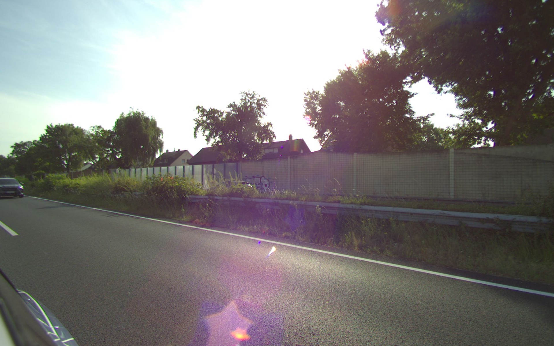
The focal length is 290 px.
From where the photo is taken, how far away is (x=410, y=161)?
18285mm

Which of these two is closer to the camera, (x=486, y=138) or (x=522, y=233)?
(x=522, y=233)

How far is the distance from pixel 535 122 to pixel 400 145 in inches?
351

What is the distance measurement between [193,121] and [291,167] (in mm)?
16637

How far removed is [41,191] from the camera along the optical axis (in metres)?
28.8

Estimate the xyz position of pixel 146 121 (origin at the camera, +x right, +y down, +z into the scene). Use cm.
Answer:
(-2355, -915, 5370)

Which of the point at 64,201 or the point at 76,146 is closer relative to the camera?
the point at 64,201

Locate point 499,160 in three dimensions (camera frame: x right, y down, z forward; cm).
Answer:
(1214, -62, 1542)

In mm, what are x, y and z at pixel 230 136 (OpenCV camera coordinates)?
(-5370, -4491, 37094)

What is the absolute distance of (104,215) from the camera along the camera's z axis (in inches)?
468

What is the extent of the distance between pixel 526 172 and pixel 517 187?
81 centimetres

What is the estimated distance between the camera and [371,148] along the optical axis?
78.3 feet

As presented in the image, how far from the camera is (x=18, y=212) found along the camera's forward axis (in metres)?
13.7

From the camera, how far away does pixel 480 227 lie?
5.88m

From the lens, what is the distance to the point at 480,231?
19.3 ft

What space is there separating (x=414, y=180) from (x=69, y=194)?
26116 millimetres

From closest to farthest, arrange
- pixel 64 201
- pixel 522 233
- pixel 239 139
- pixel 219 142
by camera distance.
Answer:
1. pixel 522 233
2. pixel 64 201
3. pixel 239 139
4. pixel 219 142

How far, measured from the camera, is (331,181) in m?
21.9

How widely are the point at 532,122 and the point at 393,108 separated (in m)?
8.00

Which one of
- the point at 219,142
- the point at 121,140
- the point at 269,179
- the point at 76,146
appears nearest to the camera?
the point at 269,179

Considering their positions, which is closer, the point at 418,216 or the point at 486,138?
the point at 418,216

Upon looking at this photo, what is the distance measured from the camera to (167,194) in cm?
1341

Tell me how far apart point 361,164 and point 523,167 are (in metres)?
8.68
